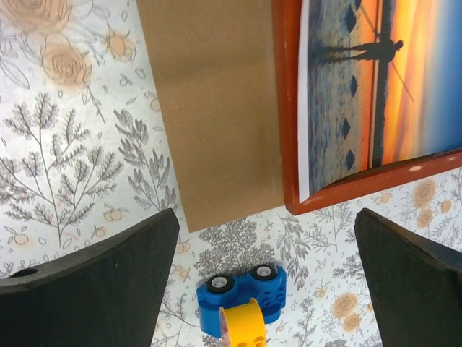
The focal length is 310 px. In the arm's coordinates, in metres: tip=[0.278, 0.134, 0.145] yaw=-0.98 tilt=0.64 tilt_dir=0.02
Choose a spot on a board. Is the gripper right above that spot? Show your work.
Board: at (210, 108)
Spot straight below the gripper: (207, 148)
Error right in the image ≈ 0.006 m
Error up in the image ≈ 0.034 m
Image right, in the arm's axes = (cos(yaw), sin(yaw)) = (cos(-0.98), sin(-0.98)) = (0.557, -0.830)
Image up, in the arm's axes = (-sin(yaw), cos(yaw)) = (0.830, 0.557)
Move = error right × image right + error up × image up = 0.006 × (0.557, -0.830) + 0.034 × (0.830, 0.557) = (0.032, 0.014) m
Target = tip + move = (0.278, 0.134) + (0.032, 0.014) = (0.310, 0.148) m
Length of the move = √(0.032² + 0.014²) = 0.035 m
Lined up (within 0.02 m)? 0.035 ≥ 0.02, so no
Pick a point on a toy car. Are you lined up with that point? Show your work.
Toy car: at (243, 289)
Spot straight below the gripper: (207, 148)
Error right in the image ≈ 0.024 m
Error up in the image ≈ -0.146 m
Image right, in the arm's axes = (cos(yaw), sin(yaw)) = (cos(-0.98), sin(-0.98)) = (0.557, -0.830)
Image up, in the arm's axes = (-sin(yaw), cos(yaw)) = (0.830, 0.557)
Move = error right × image right + error up × image up = 0.024 × (0.557, -0.830) + (-0.146) × (0.830, 0.557) = (-0.108, -0.101) m
Target = tip + move = (0.278, 0.134) + (-0.108, -0.101) = (0.170, 0.033) m
Length of the move = √((-0.108)² + (-0.101)²) = 0.148 m
Lined up (within 0.02 m)? 0.148 ≥ 0.02, so no
